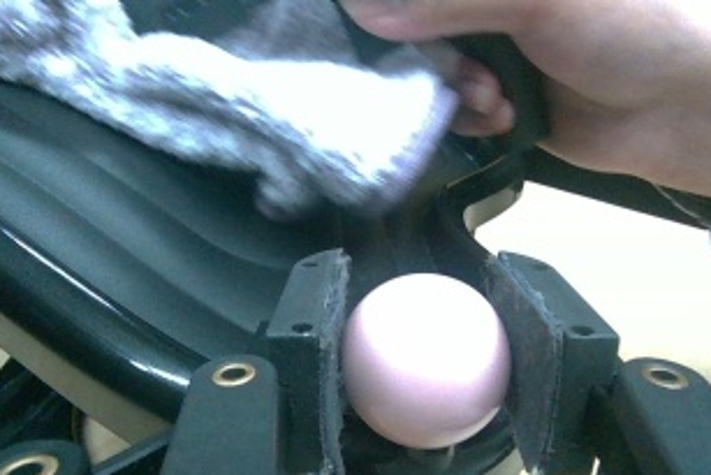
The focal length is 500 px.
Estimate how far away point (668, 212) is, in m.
0.509
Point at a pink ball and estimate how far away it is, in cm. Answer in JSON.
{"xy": [424, 346], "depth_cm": 8.6}
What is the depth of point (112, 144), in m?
0.151
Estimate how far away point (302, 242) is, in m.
0.163
